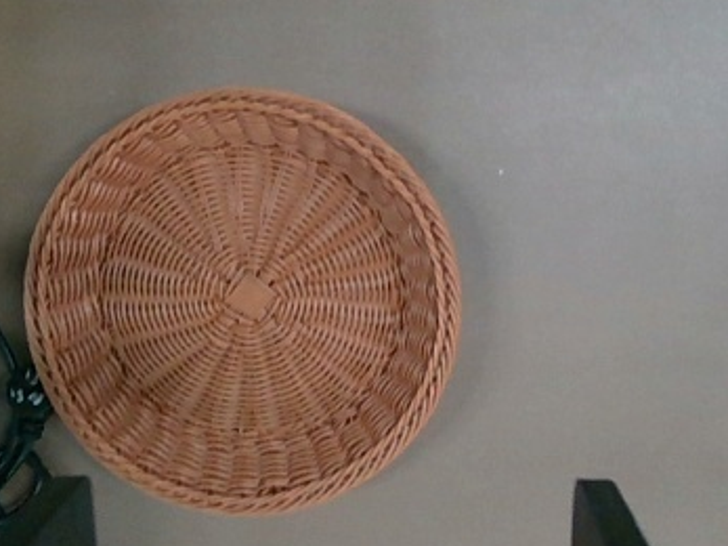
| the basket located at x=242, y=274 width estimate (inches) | 11.3 |
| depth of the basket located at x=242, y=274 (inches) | 22.9 |
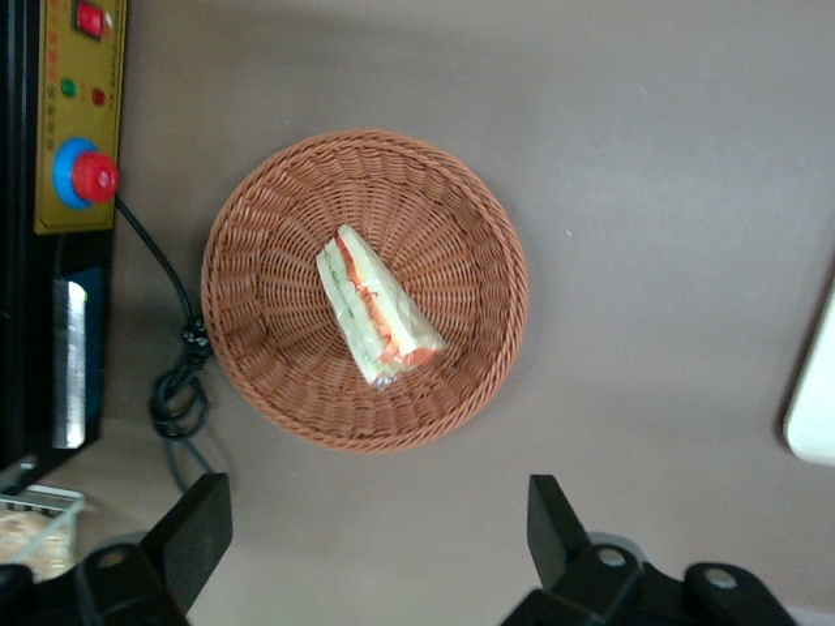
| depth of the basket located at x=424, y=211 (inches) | 18.5 |
